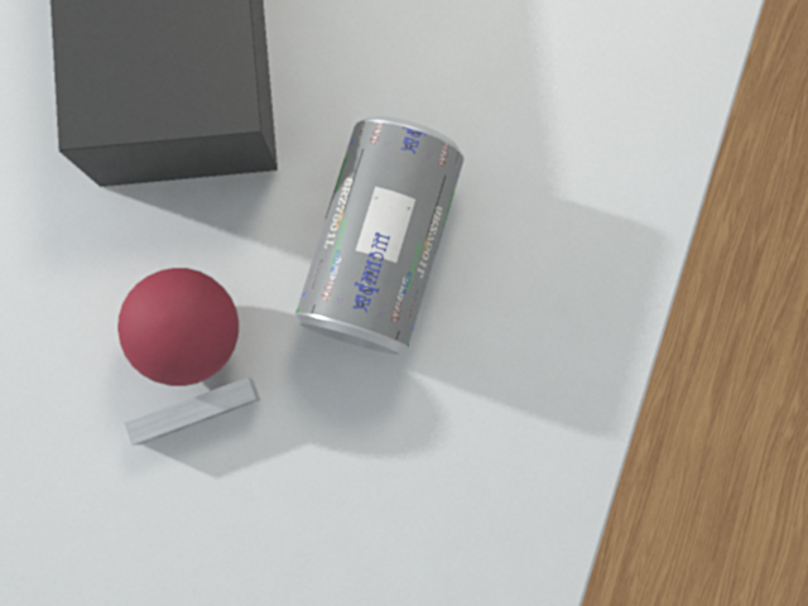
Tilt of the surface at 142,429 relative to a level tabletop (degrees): 0°
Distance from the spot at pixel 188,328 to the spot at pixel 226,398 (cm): 5.7 cm
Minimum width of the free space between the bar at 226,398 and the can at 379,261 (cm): 4.2 cm
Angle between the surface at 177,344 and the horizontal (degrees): 24°
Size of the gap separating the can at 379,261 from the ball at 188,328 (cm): 3.2 cm
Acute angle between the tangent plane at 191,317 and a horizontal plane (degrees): 23°
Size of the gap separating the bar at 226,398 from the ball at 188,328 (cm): 0.7 cm
